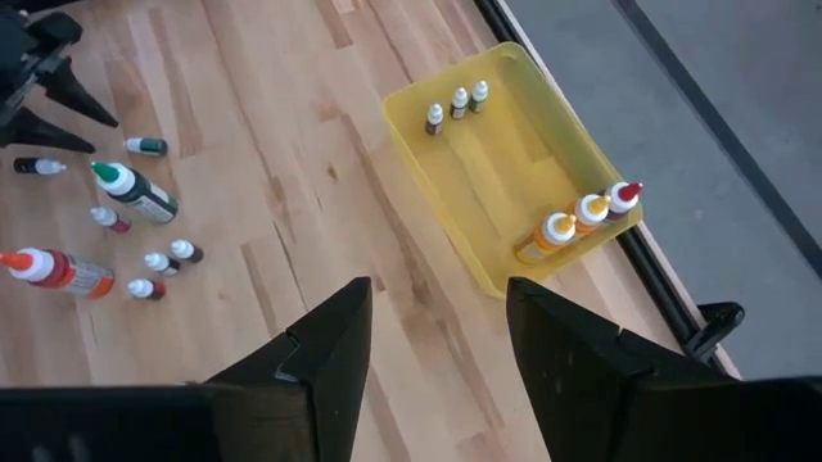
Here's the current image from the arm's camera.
Is the translucent yellow tray near (x=511, y=161) to the right or left of the gripper in the image? -> Right.
The translucent yellow tray near (x=511, y=161) stays where it is. Does the white cap near (x=141, y=286) need to be moved left or right to reach it? -> Right.
Up or down: where is the translucent yellow tray near (x=511, y=161) in the image relative to the white cap near (x=141, y=286)? -> Up.
Is 600 millimetres of forward travel too little to carry the fingertips to the point where they line up with the translucent yellow tray near (x=511, y=161)? Answer yes or no. -> No.
